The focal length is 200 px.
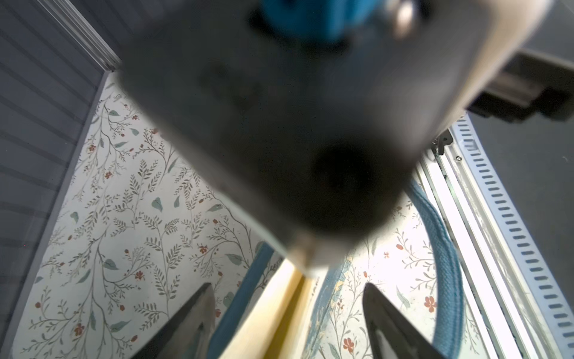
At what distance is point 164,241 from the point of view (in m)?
0.362

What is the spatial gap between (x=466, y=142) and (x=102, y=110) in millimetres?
818

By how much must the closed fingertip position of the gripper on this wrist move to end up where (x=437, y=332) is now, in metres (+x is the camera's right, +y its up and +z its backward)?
(0.068, -0.015, 0.004)

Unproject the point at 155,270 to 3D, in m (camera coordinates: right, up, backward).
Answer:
(-0.226, -0.148, -0.344)

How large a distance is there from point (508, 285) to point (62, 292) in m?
0.710

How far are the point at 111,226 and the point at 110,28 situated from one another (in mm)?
492

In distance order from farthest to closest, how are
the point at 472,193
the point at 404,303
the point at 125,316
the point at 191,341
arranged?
the point at 472,193
the point at 125,316
the point at 404,303
the point at 191,341

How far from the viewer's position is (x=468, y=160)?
372mm

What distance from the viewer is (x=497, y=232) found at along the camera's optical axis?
0.322m

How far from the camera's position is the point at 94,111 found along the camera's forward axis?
503mm

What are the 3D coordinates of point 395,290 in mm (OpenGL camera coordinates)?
(163, -159, -303)

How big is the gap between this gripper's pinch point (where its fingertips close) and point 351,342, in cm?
26.7

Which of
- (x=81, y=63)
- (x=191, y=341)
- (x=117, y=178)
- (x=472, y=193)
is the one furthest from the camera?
(x=81, y=63)

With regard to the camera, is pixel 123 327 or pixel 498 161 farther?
pixel 498 161

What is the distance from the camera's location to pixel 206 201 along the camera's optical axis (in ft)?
1.265

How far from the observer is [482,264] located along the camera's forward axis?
308 mm

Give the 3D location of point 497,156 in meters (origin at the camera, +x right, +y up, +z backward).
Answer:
(0.387, 0.037, -0.370)

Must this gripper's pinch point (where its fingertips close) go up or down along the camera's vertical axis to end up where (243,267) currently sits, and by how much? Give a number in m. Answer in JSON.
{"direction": "down", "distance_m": 0.088}

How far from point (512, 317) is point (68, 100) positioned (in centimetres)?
93.1

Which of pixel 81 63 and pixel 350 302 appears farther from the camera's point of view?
pixel 81 63

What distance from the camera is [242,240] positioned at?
352 millimetres

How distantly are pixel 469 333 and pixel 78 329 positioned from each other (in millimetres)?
584

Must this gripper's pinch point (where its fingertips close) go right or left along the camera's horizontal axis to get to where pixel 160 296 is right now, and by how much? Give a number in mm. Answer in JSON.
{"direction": "left", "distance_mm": 207}

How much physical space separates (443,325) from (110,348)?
0.440 metres

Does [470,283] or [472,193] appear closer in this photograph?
[470,283]

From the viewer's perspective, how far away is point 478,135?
1.279 ft

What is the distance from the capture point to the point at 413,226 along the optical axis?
1.103ft
